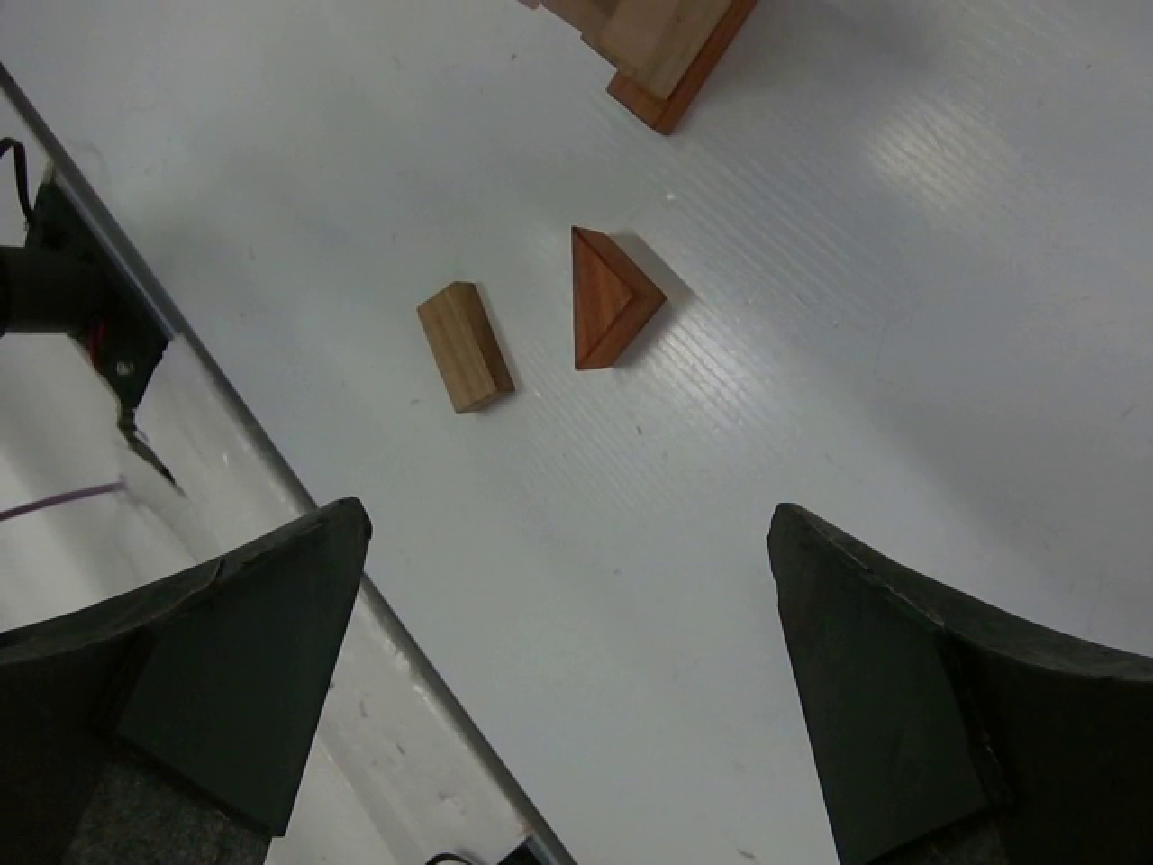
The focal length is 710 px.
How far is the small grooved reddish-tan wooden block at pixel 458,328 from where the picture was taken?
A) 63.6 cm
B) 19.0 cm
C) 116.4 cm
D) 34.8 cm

D

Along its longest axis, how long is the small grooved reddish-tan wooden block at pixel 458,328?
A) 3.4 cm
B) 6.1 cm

B

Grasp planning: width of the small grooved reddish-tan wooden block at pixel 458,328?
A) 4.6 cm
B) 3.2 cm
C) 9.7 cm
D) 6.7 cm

B

